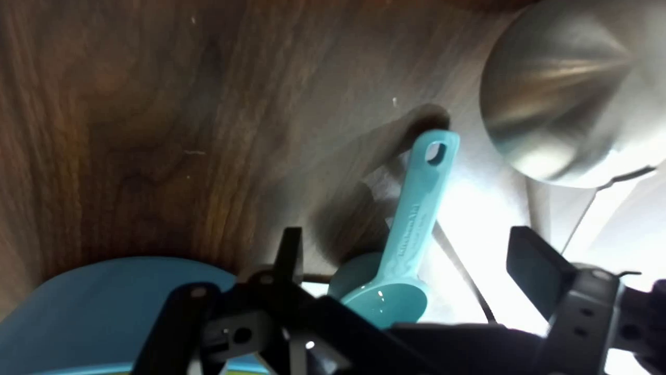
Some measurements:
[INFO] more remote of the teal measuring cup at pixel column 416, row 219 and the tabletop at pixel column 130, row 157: the teal measuring cup
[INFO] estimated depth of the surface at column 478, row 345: 0.089 m
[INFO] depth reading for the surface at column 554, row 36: 0.115 m
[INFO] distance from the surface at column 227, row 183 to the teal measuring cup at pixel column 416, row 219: 0.090 m
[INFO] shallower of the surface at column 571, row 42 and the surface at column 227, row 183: the surface at column 571, row 42
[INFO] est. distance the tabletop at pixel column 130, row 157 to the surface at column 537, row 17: 0.153 m
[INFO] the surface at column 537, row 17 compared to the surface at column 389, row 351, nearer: the surface at column 389, row 351
